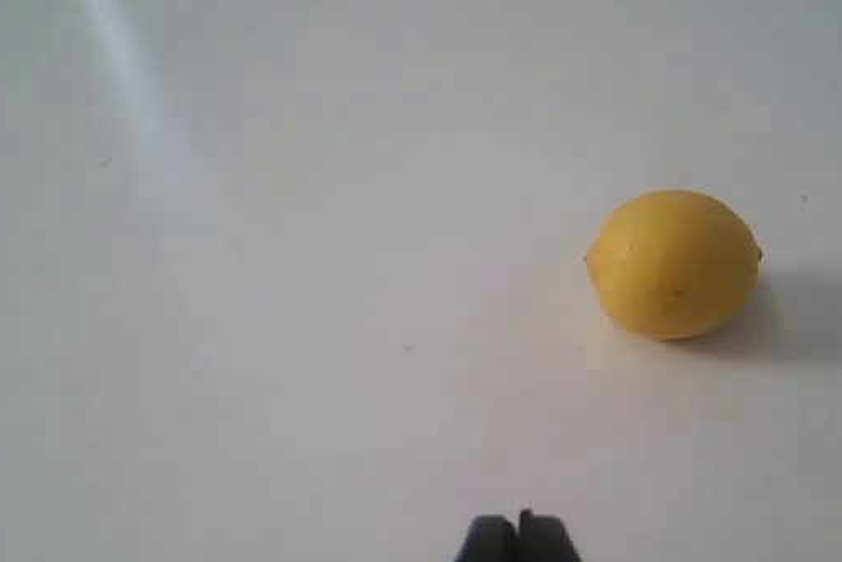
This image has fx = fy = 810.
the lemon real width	5.9 cm.
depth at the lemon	28.1 cm.
